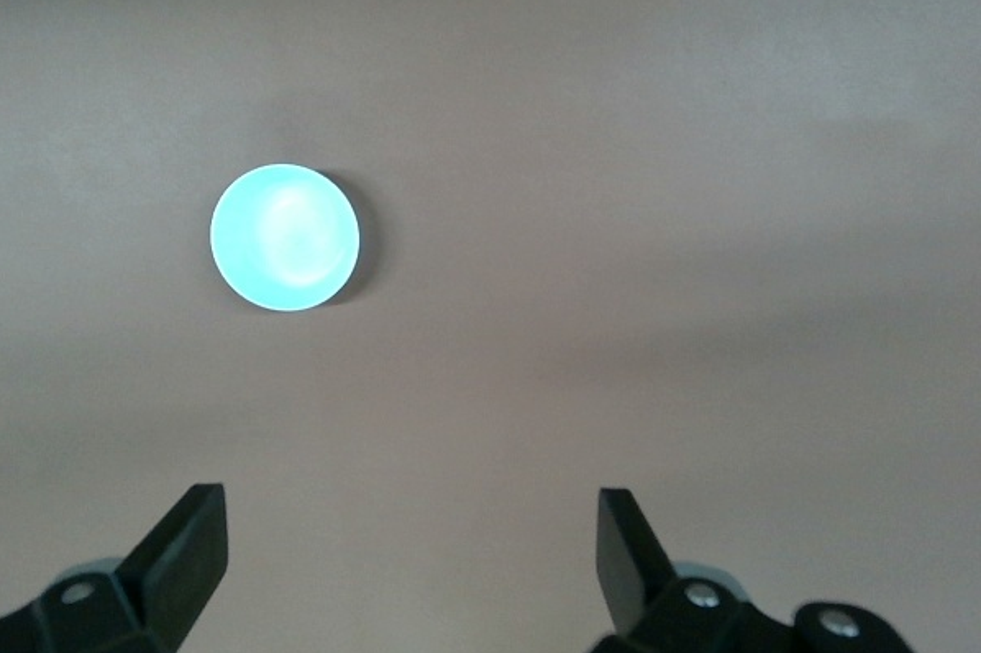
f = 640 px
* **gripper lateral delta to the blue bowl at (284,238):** Left: 14 cm.
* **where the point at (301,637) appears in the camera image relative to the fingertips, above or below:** Below.
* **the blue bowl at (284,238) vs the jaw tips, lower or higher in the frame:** Higher.
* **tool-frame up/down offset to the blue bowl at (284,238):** Up: 4 cm.
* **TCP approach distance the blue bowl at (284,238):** 40 cm.
